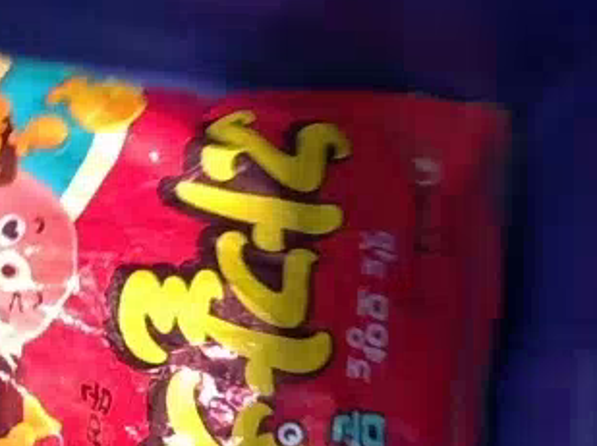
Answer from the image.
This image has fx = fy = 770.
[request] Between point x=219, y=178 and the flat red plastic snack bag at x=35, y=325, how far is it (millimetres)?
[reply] 65 mm
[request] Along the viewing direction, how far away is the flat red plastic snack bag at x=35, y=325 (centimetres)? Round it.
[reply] 20 cm
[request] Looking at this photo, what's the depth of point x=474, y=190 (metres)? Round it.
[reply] 0.24 m
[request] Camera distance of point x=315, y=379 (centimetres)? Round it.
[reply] 21 cm
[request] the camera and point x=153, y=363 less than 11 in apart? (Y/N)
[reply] Y
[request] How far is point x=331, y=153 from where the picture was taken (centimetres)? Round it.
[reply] 23 cm
